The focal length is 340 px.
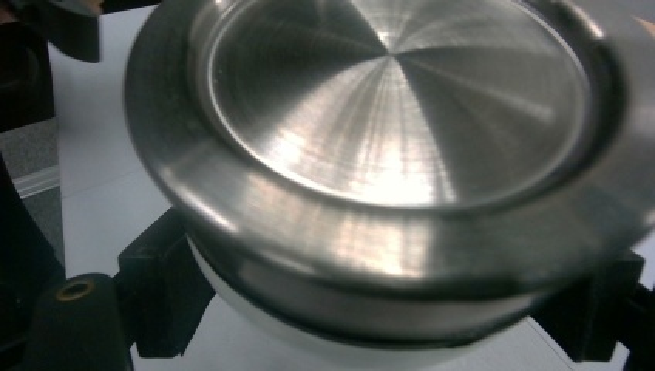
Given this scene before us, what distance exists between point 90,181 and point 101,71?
0.136 metres

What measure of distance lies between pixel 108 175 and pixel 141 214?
0.046m

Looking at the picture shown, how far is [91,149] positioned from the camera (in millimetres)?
245

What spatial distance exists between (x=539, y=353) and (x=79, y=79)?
15.37 inches

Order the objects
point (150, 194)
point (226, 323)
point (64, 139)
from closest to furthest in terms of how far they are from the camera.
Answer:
point (226, 323) → point (150, 194) → point (64, 139)

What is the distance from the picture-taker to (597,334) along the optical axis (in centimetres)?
6.9

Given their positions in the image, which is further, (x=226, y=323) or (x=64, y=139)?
(x=64, y=139)

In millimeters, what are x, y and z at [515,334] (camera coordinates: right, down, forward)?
(92, 73, 162)

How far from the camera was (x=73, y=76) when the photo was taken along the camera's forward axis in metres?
0.300

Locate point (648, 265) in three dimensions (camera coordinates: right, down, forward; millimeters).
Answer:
(178, 44, 185)

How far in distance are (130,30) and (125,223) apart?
0.249 metres

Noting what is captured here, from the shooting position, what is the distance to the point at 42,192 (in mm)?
1010

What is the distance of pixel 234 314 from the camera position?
0.171 meters

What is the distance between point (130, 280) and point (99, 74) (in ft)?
1.016

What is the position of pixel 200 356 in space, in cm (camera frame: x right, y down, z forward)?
(-6.0, 8.2, 15.9)

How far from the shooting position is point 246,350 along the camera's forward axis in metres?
0.160

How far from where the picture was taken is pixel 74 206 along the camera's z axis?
21.4cm

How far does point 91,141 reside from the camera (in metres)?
0.250

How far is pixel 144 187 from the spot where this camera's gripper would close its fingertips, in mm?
171

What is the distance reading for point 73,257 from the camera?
19.2cm

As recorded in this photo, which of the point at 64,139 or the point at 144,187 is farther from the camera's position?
the point at 64,139

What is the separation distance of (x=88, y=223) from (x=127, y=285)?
174 millimetres

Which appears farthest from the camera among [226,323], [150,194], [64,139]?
[64,139]

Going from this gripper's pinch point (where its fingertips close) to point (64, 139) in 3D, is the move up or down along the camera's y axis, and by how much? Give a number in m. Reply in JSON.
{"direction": "up", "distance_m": 0.041}

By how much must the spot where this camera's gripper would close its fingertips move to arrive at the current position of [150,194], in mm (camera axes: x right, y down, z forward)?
(-125, -1, 108)
